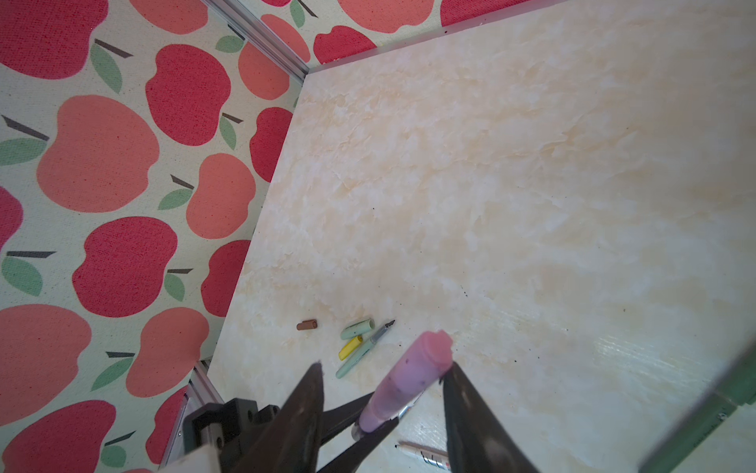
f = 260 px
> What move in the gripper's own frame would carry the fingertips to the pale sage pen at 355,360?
1.3in left, 9.3in down, 7.4in forward
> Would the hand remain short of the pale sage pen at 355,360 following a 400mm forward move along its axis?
No
